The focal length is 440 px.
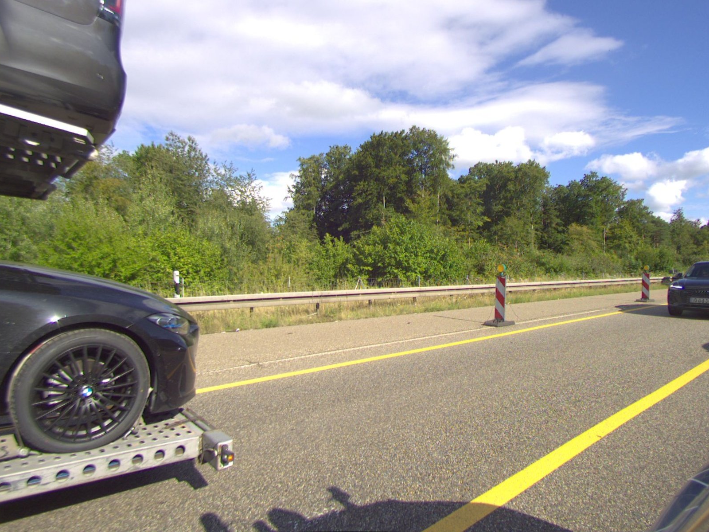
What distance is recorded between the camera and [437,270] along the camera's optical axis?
24.7 metres

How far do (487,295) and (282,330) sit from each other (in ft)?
32.2

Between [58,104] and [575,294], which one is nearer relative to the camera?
[58,104]

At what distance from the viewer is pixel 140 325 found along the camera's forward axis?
9025 mm

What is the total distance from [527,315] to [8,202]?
22761 millimetres

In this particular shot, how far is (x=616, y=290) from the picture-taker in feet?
77.2

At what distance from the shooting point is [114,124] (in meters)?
2.69

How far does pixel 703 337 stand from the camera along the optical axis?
9.05 metres

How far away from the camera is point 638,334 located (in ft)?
30.6

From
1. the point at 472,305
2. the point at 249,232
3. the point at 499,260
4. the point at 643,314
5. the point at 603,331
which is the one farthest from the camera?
the point at 249,232

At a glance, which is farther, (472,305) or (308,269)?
(308,269)

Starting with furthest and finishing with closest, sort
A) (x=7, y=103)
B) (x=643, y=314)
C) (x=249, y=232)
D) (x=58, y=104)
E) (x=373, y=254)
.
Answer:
(x=249, y=232) → (x=373, y=254) → (x=643, y=314) → (x=58, y=104) → (x=7, y=103)

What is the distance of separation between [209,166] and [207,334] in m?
42.9

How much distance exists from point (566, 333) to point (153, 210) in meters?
21.6

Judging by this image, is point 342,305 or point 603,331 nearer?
point 603,331

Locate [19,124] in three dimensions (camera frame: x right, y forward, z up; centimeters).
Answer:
(-161, 209, 65)

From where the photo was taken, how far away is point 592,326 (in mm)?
10517

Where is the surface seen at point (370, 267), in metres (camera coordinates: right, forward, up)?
(0.89, 24.70, -0.05)

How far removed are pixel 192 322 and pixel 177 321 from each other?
12.7 inches

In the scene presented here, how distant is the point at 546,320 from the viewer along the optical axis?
11706 millimetres

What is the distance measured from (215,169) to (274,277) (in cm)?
3254

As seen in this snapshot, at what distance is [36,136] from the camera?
7.05 ft

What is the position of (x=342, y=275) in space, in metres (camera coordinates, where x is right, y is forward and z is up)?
(-0.76, 27.27, -0.55)
